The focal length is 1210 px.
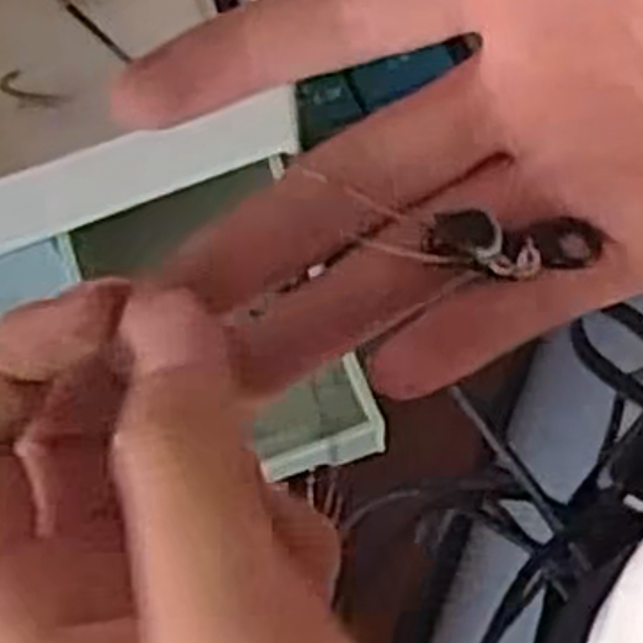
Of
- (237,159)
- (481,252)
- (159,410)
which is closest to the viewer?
(159,410)

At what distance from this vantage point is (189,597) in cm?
17.8

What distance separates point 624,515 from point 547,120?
0.285 meters

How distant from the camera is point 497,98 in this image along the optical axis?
0.718ft

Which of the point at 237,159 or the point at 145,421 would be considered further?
the point at 237,159

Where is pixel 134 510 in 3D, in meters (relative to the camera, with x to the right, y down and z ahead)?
(-0.027, 0.027, 0.186)

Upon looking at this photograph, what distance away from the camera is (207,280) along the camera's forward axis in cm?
21.5

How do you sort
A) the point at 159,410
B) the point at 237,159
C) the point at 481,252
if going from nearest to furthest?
1. the point at 159,410
2. the point at 481,252
3. the point at 237,159

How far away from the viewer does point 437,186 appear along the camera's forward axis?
0.735ft

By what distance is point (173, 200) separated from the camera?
1.670 feet

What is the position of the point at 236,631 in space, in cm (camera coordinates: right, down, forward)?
(-1.2, 4.3, 17.8)

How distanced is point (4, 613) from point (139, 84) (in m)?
0.090

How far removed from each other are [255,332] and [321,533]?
0.172 feet

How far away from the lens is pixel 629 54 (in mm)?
215

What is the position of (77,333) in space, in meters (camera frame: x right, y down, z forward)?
(-0.041, 0.002, 0.212)

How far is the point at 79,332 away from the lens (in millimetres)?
212

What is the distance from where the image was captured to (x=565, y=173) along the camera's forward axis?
22.2 centimetres

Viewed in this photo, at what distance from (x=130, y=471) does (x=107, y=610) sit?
31 mm

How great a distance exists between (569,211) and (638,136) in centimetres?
1.9

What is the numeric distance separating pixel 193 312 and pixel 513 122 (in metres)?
0.068

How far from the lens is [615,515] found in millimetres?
470
